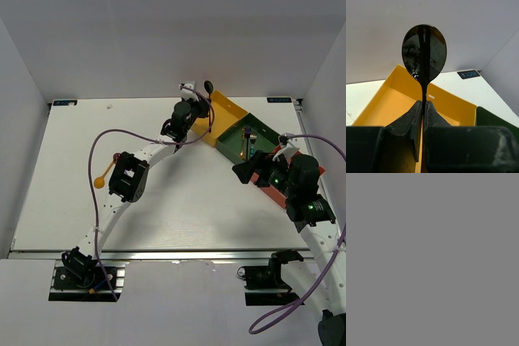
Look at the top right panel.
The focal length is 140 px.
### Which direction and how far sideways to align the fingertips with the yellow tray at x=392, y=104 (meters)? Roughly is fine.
left: 0.07 m

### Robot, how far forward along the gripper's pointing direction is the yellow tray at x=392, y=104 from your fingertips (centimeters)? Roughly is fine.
roughly 7 cm

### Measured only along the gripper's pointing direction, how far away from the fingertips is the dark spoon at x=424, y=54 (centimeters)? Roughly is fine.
roughly 2 cm

